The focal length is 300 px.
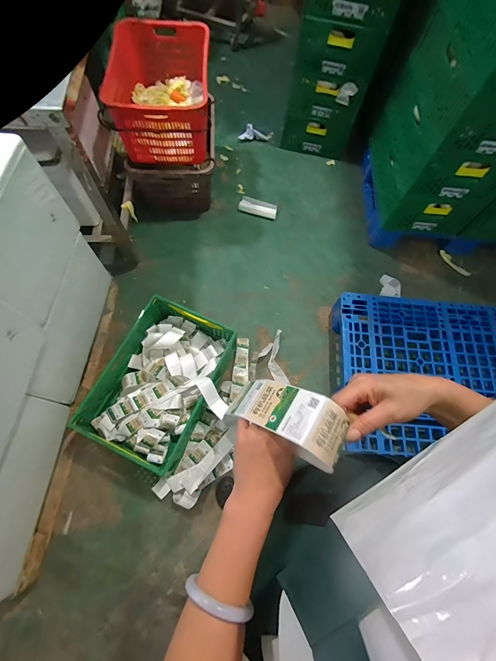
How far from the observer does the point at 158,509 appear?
3.819 feet

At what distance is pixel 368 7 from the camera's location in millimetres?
1277

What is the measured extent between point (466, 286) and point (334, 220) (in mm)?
834

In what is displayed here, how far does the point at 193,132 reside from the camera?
1.272 m

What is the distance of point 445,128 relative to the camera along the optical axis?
3.423 ft

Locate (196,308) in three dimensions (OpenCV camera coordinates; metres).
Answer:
(-0.260, -0.111, 1.503)

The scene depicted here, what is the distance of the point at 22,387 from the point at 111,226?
729mm

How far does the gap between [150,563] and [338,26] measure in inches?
94.61

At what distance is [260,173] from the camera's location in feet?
5.719

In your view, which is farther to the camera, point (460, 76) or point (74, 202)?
point (74, 202)

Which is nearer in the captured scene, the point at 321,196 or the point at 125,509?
the point at 125,509

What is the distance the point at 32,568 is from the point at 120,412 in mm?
550

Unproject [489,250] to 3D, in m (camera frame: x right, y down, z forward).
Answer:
(1.245, -0.412, 1.523)

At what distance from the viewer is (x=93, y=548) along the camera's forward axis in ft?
3.598

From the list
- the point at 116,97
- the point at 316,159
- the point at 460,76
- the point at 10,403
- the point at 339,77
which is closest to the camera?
the point at 10,403

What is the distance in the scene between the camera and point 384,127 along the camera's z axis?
1542mm

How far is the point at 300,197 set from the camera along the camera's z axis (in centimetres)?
174.2

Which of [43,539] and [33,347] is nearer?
[33,347]

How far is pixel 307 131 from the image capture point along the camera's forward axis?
1.794 metres

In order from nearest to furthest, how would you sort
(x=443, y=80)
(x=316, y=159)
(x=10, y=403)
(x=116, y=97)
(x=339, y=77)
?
(x=10, y=403) < (x=443, y=80) < (x=116, y=97) < (x=339, y=77) < (x=316, y=159)

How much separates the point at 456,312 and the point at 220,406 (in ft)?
3.669

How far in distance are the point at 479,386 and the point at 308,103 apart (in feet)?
5.579

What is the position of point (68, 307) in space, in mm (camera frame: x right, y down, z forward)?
(-631, -80, 1038)
